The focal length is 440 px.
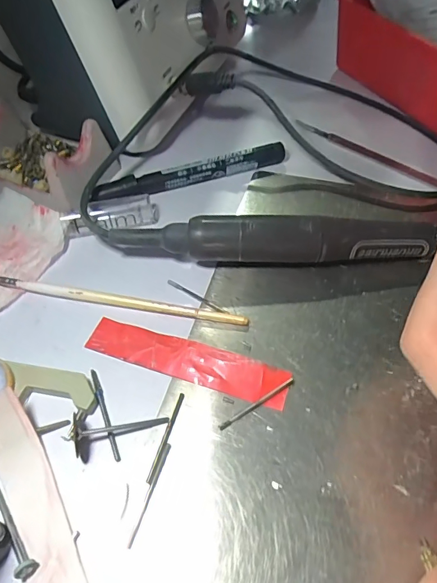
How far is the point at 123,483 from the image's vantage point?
0.193m

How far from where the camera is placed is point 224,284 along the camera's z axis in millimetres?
261

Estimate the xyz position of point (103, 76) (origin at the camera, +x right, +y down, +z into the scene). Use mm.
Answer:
(-75, -141, 287)

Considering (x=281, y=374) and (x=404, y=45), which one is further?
(x=404, y=45)

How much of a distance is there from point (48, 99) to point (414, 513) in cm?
34.1

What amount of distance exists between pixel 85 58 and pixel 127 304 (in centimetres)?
16.2

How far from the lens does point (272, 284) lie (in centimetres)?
25.9

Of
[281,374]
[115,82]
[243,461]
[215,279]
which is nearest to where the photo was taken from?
[243,461]

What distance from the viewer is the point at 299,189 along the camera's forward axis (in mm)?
311

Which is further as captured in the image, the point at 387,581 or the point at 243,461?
the point at 243,461

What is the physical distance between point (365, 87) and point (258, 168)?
15.5cm

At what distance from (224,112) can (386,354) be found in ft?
0.841

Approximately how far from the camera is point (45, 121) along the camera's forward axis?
0.343 m

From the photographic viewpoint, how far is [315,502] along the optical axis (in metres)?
0.185

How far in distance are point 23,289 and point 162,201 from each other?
0.362 feet

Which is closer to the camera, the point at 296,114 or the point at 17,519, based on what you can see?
the point at 17,519

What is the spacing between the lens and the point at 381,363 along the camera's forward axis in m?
0.223

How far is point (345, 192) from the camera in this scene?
0.308 meters

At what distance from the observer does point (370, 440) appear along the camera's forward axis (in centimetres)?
20.0

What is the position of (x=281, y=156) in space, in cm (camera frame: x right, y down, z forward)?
(4.7, -10.1, 32.7)

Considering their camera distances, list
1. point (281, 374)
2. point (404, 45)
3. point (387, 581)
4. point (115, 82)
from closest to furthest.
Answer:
point (387, 581), point (281, 374), point (115, 82), point (404, 45)

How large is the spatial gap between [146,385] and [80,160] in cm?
16.6

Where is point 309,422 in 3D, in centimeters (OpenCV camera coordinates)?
(4.3, 6.2, 20.6)
